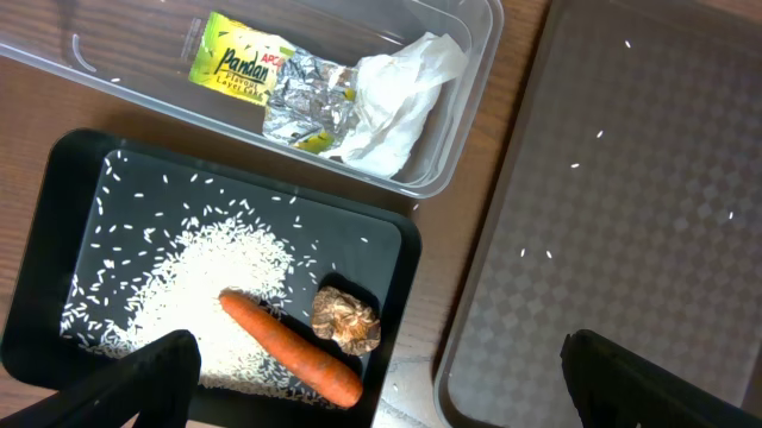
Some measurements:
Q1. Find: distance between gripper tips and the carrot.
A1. around 22.9 cm

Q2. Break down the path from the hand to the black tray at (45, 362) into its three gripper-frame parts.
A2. left 25.8 cm, down 15.8 cm, forward 14.2 cm

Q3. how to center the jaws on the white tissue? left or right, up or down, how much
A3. right 1.2 cm, up 3.8 cm

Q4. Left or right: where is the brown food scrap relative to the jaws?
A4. left

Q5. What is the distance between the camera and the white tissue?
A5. around 28.3 cm

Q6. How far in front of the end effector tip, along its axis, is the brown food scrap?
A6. around 16.6 cm

